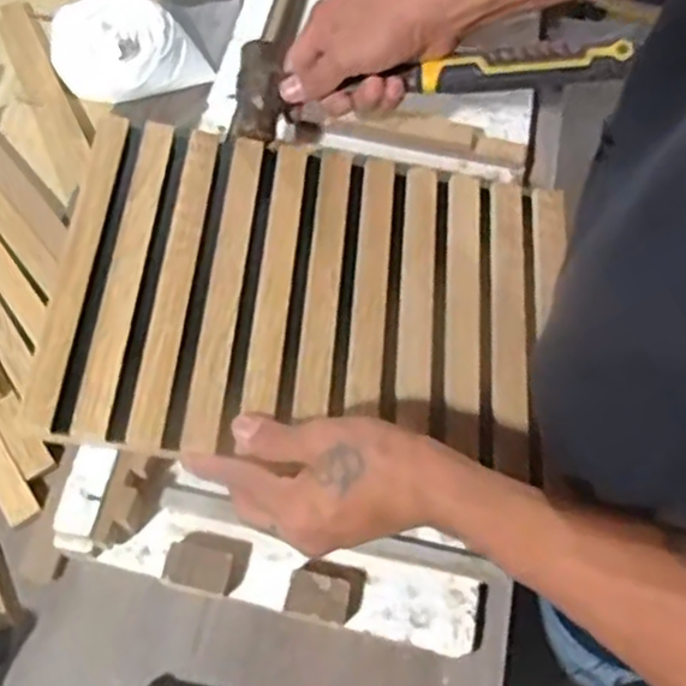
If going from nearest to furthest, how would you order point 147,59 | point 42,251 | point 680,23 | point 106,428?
point 680,23, point 106,428, point 42,251, point 147,59

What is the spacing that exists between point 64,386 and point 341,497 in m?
0.180

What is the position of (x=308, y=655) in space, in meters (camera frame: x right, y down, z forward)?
(-0.021, 0.186, 0.498)

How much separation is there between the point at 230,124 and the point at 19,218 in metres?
0.172

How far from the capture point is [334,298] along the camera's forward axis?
21.36 inches

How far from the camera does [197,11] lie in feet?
2.370

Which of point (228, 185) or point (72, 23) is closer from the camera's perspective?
point (228, 185)

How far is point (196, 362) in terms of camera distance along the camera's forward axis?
510mm

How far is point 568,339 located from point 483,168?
0.275 meters

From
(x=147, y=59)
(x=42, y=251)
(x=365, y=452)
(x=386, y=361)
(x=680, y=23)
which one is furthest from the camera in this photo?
(x=147, y=59)

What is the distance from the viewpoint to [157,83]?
0.658 m

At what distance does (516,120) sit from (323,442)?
1.190ft

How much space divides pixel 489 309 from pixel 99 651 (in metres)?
0.325

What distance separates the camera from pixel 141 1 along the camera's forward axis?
0.674 meters

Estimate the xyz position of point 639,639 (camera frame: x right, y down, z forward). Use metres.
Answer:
(0.121, 0.121, 0.349)

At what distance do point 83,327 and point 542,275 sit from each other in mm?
304

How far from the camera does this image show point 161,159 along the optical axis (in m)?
0.555

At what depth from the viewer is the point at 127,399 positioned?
19.06 inches

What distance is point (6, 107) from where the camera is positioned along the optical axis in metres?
0.661

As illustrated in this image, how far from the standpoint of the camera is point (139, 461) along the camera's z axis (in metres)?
0.492

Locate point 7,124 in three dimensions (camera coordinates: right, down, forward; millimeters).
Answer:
(-276, -180, 656)

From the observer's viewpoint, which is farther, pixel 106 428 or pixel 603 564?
pixel 106 428

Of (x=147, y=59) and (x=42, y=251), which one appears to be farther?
(x=147, y=59)
